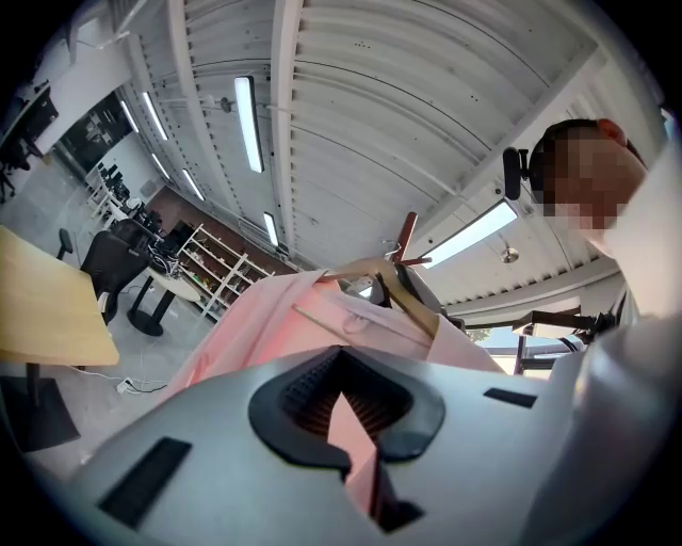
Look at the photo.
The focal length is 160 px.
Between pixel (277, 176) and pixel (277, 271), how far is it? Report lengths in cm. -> About 265.2 cm.
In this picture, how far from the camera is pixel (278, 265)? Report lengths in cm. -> 421.0 cm or so.
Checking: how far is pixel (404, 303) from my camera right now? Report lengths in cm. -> It's roughly 17.0 cm from the lens.
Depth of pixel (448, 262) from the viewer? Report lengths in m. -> About 2.098 m.
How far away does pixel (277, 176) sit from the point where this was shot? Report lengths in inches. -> Its depth is about 76.5 in.
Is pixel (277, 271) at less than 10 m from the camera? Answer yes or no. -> yes
